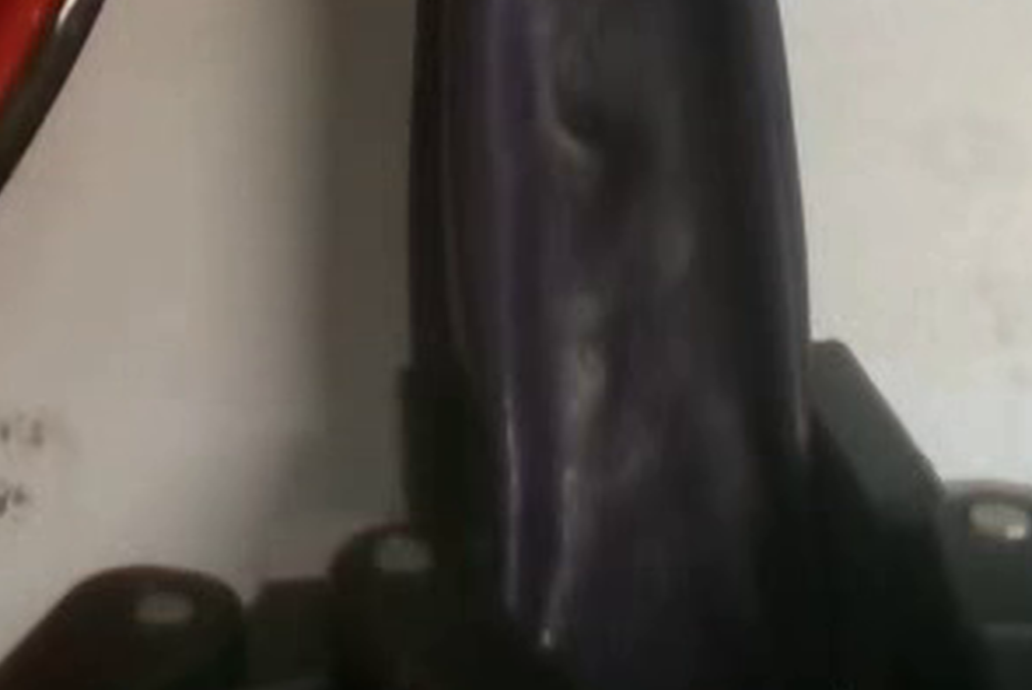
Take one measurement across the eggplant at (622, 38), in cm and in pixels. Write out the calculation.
True size ≈ 2.9 cm
Edge pixels: (417, 53), (777, 27)
Size in pixels = √((777 - 417)² + (53 - 27)²) = 361 px
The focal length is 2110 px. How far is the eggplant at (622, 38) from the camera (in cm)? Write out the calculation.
Depth = focal length × true size / size in pixels = 2110 × 2.9 / 361 = 17.0 cm
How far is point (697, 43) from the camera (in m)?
0.170
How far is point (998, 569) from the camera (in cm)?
13.0
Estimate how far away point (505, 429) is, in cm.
16.0
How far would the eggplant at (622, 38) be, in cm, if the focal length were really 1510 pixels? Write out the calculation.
Depth = focal length × true size / size in pixels = 1510 × 2.9 / 361 = 12.1 cm
